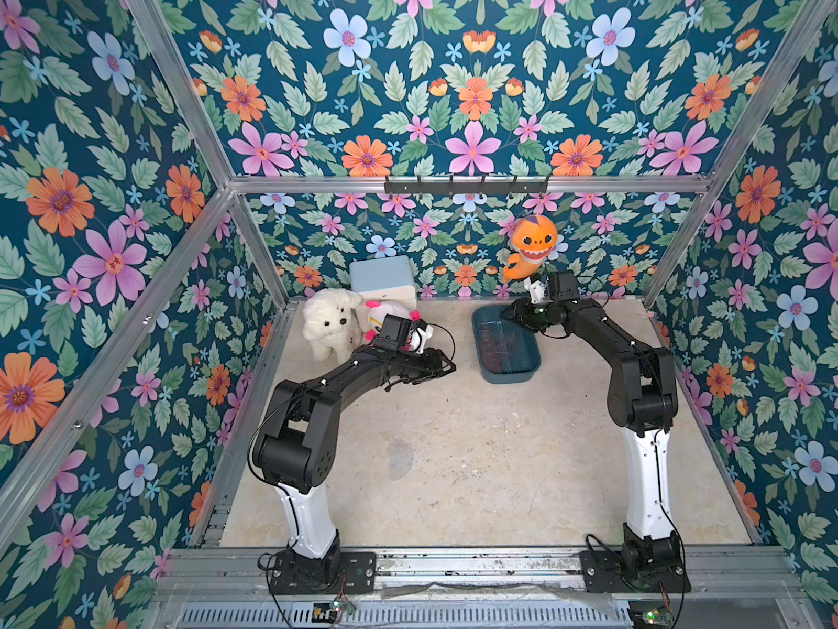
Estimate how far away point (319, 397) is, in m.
0.521
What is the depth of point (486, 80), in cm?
78.8
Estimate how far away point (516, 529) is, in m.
0.810
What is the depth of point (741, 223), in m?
0.884
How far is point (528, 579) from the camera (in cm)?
74.9
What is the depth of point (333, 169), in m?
0.934
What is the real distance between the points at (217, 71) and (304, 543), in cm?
91.1
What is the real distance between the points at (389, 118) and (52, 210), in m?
0.610
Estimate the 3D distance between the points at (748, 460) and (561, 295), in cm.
56.8
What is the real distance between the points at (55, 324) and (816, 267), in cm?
127.1
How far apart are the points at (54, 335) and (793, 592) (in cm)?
134.7
